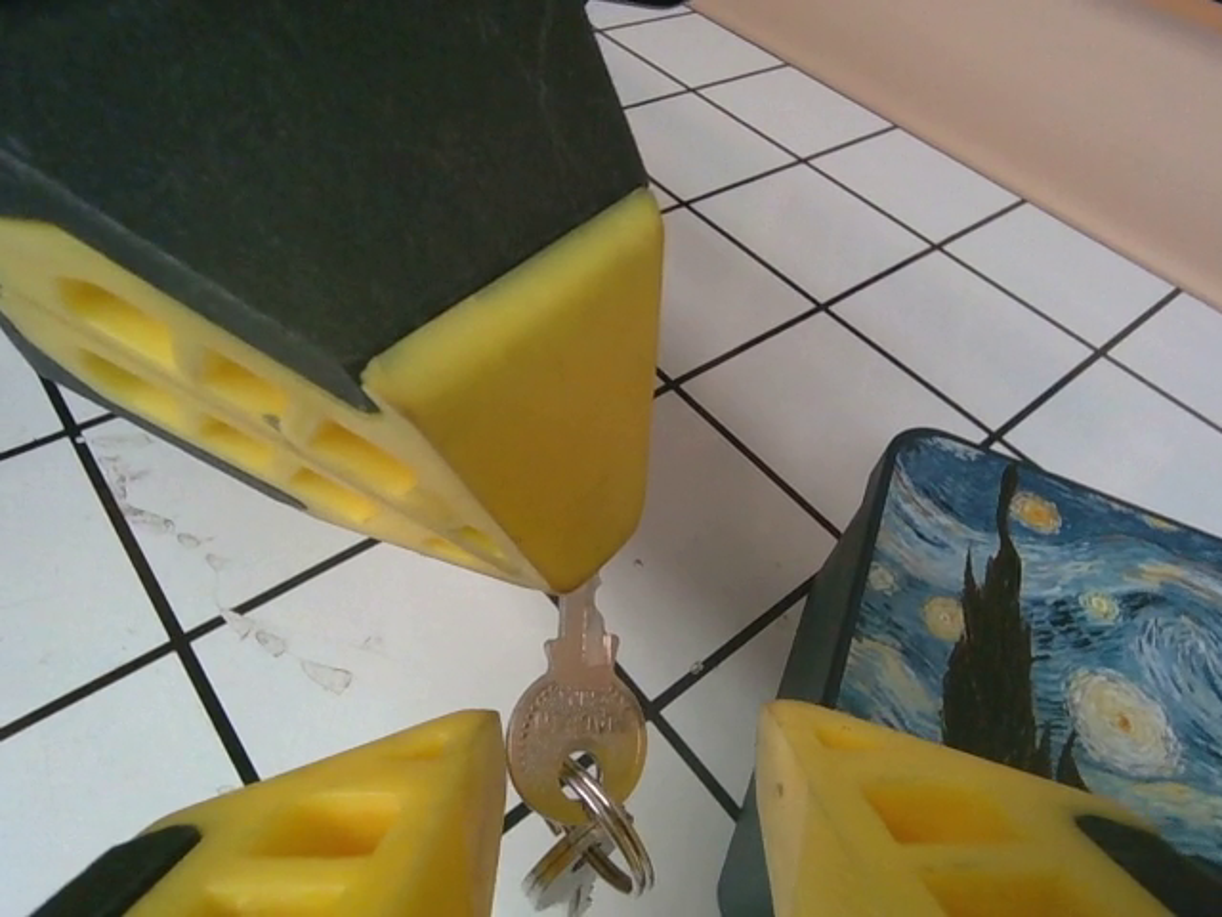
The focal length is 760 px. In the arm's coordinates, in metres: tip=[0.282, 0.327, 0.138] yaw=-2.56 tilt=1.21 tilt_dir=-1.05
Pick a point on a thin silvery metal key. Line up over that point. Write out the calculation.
Thin silvery metal key: at (568, 719)
Where the gripper would land: (627, 745)
Error right in the picture ≈ -0.007 m
Error up in the picture ≈ 0.001 m
Picture right, in the arm's axes = (cos(yaw), sin(yaw)) = (cos(-2.56), sin(-2.56)) = (-0.836, -0.549)
Picture up, in the arm's axes = (-sin(yaw), cos(yaw)) = (0.549, -0.836)
Move = error right × picture right + error up × picture up = -0.007 × (-0.836, -0.549) + 0.001 × (0.549, -0.836) = (0.006, 0.003) m
New position = tip + move = (0.282, 0.327) + (0.006, 0.003) = (0.288, 0.330) m
Distance to move = √(0.006² + 0.003²) = 0.007 m
Lined up before moving (within 0.02 m)? 0.007 < 0.02, so yes
